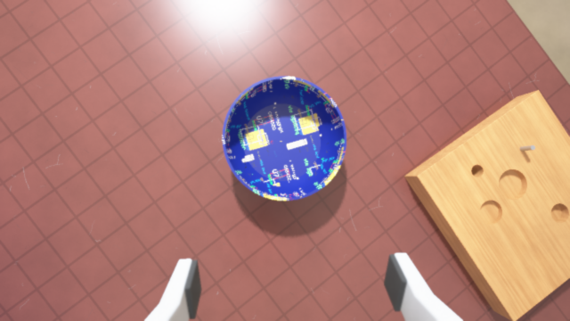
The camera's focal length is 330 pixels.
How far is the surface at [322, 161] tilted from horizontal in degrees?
51
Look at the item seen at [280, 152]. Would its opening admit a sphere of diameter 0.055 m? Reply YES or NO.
YES
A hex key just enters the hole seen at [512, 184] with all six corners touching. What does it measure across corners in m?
0.031
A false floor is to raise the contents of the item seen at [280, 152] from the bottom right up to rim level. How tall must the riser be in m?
0.037
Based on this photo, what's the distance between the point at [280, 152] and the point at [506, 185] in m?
0.236
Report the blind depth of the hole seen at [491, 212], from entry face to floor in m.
0.005
